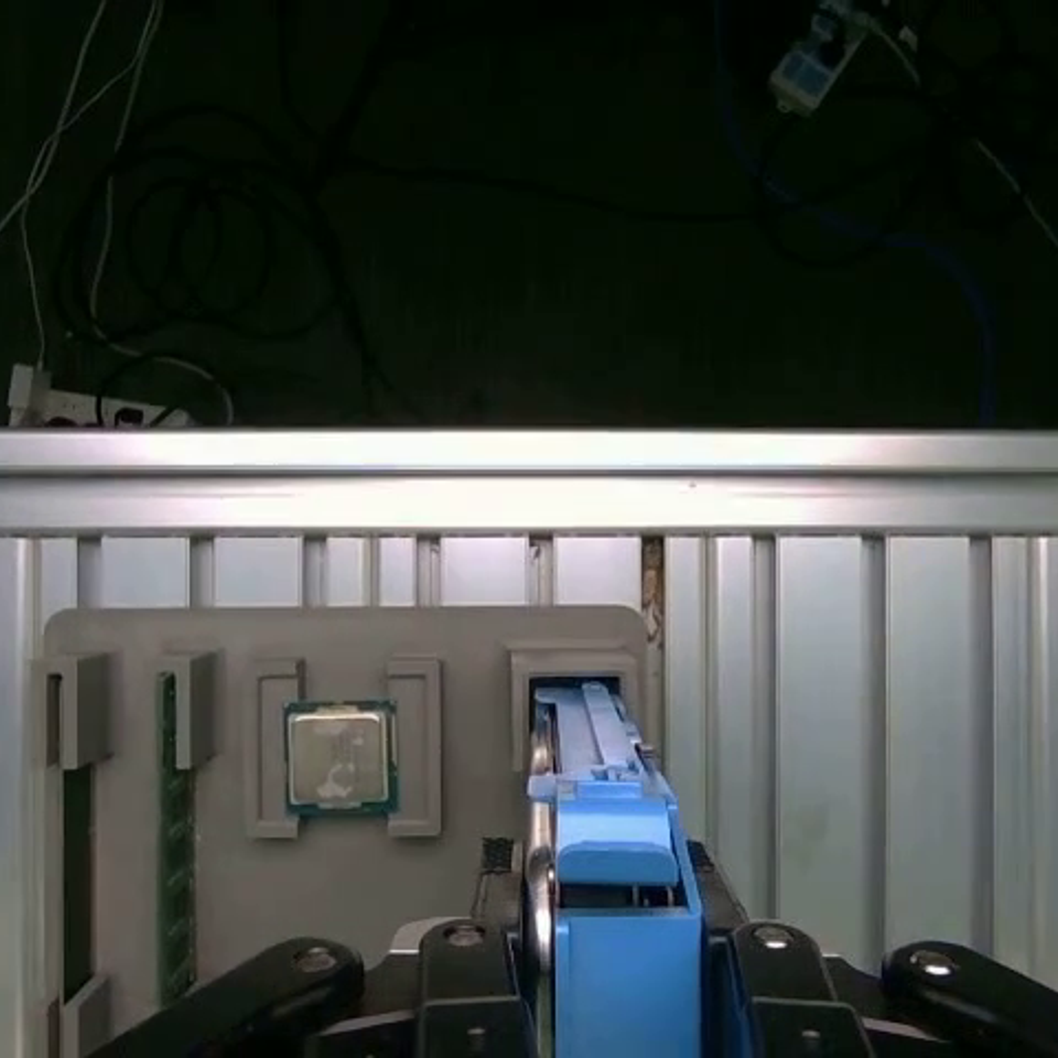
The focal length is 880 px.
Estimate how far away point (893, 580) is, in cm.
31.5
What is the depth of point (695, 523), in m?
0.31
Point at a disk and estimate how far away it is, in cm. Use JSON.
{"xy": [616, 882], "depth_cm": 13.1}
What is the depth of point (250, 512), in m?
0.31
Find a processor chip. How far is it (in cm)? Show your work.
Pixel: (342, 757)
Edge pixels: (338, 705), (341, 815)
Size in the image = sqrt((341 - 338)**2 + (815 - 705)**2) = 110 px
Actual size ~ 3.7 cm
Distance from the camera = focal length * actual size / size in the image = 880 * 3.7 / 110 = 29.6 cm
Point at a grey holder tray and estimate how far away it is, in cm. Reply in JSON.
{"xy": [450, 640], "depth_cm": 29.9}
